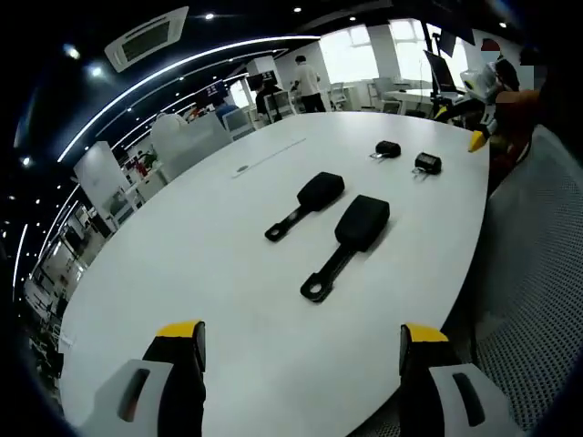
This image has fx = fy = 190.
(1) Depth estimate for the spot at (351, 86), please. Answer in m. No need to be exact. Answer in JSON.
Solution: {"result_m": 3.36}
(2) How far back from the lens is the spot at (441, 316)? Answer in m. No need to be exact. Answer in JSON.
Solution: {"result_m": 0.14}
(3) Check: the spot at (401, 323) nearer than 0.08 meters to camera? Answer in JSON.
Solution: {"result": false}
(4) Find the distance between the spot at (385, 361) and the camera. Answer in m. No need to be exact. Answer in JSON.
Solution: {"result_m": 0.13}
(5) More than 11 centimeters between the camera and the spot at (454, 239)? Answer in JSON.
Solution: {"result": true}
